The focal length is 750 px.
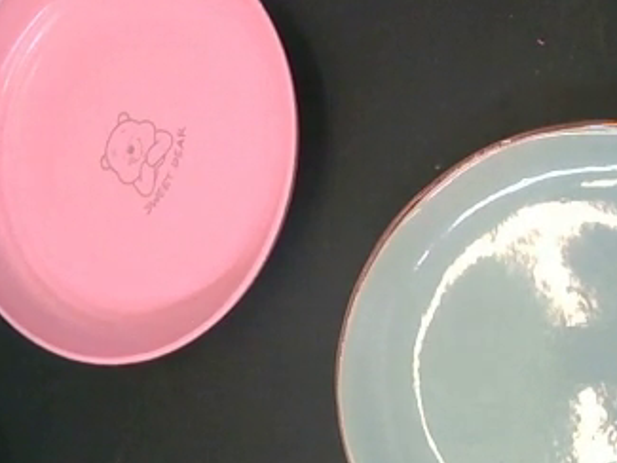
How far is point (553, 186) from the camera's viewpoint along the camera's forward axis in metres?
0.28

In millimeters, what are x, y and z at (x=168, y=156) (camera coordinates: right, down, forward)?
(-66, -35, 368)

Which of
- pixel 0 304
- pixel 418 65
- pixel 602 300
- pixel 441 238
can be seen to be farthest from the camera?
pixel 0 304

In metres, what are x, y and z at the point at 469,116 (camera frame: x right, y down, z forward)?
(0.067, -0.047, 0.307)

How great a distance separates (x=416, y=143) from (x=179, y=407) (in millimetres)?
169

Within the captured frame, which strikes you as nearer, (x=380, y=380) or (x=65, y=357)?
(x=380, y=380)

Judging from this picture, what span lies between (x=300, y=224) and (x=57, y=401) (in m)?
0.17

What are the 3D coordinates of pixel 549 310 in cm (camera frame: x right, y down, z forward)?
(9.4, 3.1, 28.0)

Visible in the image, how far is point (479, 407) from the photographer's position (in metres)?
0.29

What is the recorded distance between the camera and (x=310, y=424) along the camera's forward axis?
0.33 meters

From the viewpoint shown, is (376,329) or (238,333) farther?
(238,333)

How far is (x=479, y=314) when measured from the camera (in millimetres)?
291

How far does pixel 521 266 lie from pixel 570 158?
0.149ft

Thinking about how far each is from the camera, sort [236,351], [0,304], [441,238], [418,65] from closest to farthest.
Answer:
[441,238] → [418,65] → [236,351] → [0,304]

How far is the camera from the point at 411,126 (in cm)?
31.8

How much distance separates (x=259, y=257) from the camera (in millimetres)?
316

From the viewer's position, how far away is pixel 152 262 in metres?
0.37

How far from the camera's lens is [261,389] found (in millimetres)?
342

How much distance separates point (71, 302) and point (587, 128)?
26.0 centimetres

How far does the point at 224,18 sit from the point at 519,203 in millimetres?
159

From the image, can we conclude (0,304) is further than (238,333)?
Yes

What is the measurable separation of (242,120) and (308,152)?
0.04 m

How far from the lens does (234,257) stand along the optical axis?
13.52 inches
